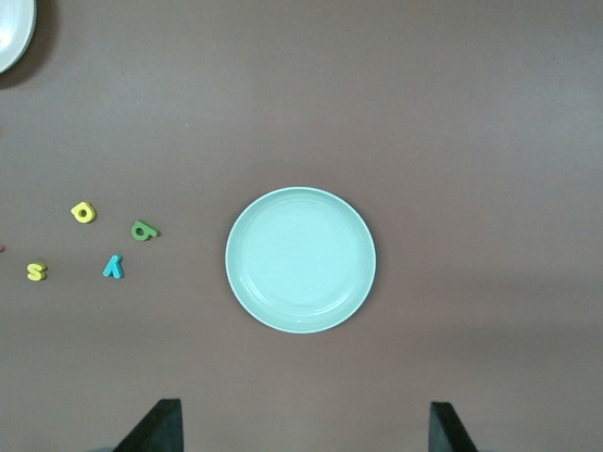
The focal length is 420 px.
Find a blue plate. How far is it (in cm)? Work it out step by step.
Position in the image: (299, 246)
Edge pixels: (225, 260), (375, 260)
Span in pixels = 375 - 225 = 150 px
True span ≈ 19.8 cm
Depth = focal length × true span / span in pixels = 420 × 19.8 / 150 = 55.4 cm
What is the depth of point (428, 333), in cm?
59.8
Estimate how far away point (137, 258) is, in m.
0.581
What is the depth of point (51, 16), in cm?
51.9
